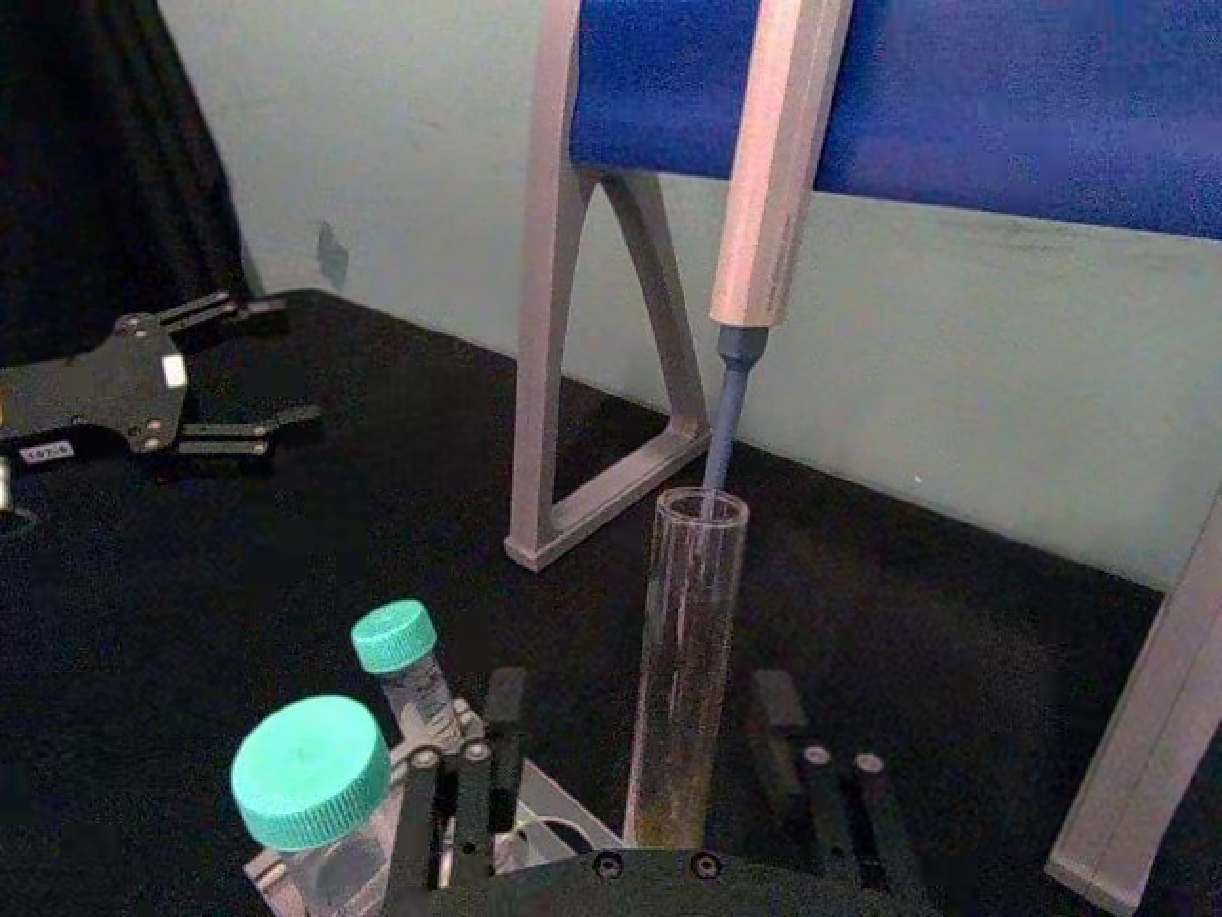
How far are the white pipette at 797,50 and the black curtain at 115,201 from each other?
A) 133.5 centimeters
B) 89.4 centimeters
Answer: B
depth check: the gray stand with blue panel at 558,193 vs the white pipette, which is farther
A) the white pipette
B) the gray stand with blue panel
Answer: B
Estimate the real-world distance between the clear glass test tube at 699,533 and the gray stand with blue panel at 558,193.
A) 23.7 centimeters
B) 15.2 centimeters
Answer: A
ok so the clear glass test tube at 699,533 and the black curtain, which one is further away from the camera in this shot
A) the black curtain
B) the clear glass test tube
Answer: A
